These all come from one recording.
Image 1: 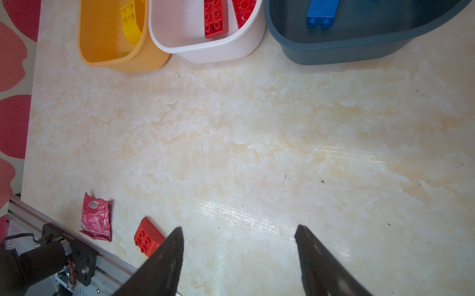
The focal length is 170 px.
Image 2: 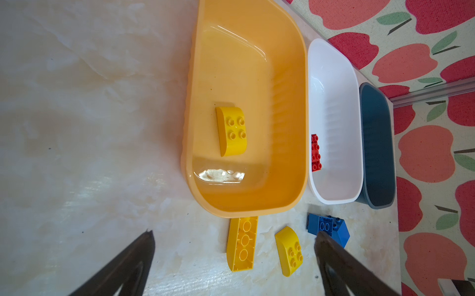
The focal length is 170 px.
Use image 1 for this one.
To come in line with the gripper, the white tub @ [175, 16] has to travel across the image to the right.
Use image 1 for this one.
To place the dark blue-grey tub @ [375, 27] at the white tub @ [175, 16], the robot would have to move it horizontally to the left in the image.
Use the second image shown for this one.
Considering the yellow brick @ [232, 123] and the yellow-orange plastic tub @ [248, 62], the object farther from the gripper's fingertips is the yellow-orange plastic tub.
